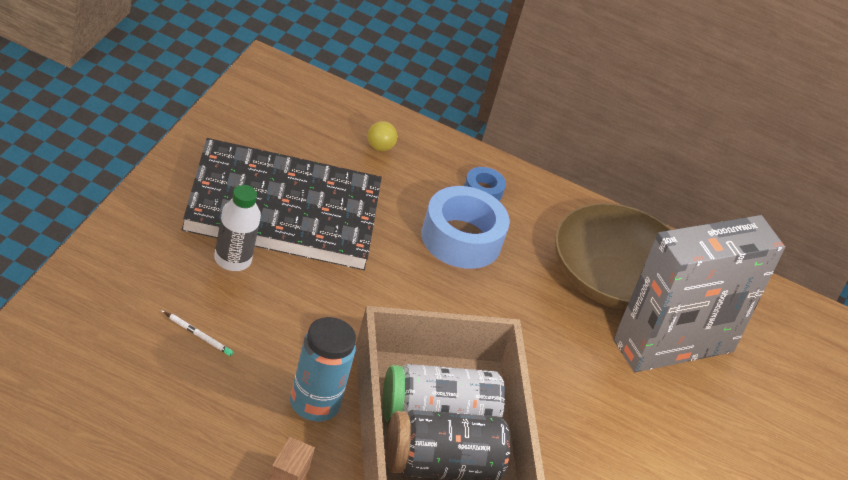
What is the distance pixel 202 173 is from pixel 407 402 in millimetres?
485

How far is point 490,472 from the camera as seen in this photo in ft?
6.902

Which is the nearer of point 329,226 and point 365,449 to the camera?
point 365,449

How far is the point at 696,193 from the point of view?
3491mm

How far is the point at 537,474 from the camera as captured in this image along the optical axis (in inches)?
81.88

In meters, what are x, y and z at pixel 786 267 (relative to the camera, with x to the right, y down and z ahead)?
(0.718, 0.055, 3.508)

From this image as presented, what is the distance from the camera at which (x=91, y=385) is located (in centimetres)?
213.2

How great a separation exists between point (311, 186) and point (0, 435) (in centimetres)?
59.2

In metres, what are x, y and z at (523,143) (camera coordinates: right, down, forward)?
(0.202, -0.196, 3.592)

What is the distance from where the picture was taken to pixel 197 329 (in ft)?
7.293

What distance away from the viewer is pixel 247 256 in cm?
231.0

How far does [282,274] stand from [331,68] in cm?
165.7

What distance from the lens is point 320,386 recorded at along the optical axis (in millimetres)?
2114

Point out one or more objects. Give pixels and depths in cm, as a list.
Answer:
- book (288, 202): 240.3 cm

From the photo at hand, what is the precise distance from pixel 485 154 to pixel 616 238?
239 mm

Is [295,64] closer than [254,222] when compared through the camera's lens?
No

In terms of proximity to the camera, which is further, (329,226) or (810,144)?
(810,144)

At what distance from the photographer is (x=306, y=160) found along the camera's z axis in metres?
2.472
